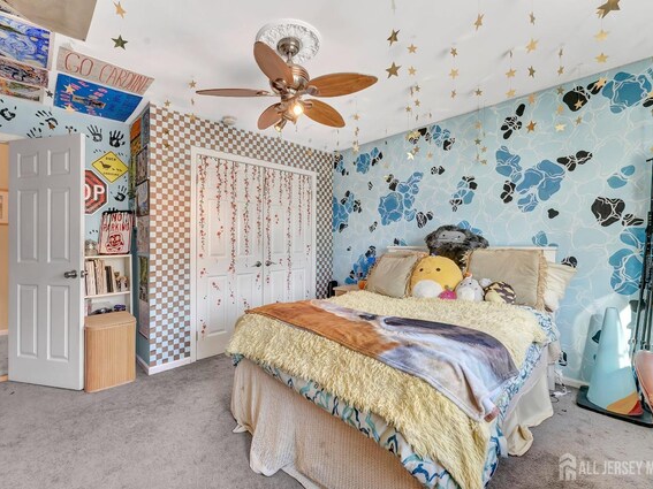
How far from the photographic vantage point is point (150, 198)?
9.16 ft

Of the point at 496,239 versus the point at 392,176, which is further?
the point at 392,176

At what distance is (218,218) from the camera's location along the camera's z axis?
10.9ft

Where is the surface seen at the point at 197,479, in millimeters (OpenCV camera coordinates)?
(-685, 1239, 1563)

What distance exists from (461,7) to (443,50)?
0.39 m

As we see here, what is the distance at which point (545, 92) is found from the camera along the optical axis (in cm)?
277

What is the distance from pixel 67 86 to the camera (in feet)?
7.98

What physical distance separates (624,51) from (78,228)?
14.4 ft

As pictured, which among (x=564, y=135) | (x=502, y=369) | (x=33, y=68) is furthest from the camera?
(x=564, y=135)

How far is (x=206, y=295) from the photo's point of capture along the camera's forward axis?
3228 mm

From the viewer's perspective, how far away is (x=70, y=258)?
98.2 inches

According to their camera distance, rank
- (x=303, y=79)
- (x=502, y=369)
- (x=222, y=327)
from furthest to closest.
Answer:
(x=222, y=327)
(x=303, y=79)
(x=502, y=369)

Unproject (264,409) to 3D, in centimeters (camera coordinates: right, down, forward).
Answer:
(-37, 98, 178)

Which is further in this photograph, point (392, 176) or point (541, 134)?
point (392, 176)

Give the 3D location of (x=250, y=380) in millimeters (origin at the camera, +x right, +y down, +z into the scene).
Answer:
(-504, 889, 1957)

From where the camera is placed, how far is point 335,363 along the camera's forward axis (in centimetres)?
143

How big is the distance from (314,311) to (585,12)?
238 cm

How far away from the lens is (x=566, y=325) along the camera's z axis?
268 cm

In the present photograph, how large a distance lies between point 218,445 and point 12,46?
2.96 m

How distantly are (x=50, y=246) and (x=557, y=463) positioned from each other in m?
3.98

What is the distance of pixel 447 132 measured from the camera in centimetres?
335

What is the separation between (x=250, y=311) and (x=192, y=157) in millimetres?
1912

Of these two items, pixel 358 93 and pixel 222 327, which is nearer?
pixel 358 93
